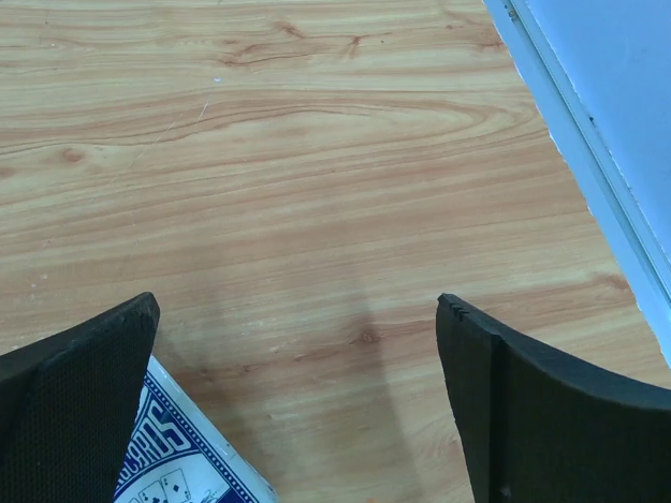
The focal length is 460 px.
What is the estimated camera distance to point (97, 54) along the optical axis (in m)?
0.232

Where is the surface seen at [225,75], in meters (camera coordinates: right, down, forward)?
(-0.059, -0.095, 0.245)

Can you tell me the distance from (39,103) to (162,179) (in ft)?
0.238

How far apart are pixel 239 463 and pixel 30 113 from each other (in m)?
0.187

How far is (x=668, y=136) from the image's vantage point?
29.1 cm

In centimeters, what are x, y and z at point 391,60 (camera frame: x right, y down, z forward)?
(3.3, -11.4, 27.4)

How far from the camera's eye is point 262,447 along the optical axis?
17.9 cm

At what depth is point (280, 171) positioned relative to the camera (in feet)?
0.751

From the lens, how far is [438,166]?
25.0 cm

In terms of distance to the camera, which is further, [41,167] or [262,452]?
[41,167]

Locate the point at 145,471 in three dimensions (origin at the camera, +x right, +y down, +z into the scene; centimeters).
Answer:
(-6.3, 7.3, 15.1)

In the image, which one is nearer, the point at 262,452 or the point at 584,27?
the point at 262,452

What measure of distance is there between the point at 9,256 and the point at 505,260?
0.746ft

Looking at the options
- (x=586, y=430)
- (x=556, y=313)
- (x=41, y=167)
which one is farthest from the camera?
(x=556, y=313)

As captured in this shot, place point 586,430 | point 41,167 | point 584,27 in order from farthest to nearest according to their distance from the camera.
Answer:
1. point 584,27
2. point 41,167
3. point 586,430

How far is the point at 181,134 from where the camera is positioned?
0.225 m

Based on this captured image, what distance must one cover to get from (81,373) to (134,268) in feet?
0.338

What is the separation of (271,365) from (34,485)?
113 mm

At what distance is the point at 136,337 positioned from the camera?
0.425ft

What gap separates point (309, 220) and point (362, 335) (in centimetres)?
6.0

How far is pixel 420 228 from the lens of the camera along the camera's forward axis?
23.3cm

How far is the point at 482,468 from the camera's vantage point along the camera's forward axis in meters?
0.111

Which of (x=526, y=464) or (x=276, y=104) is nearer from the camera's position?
(x=526, y=464)
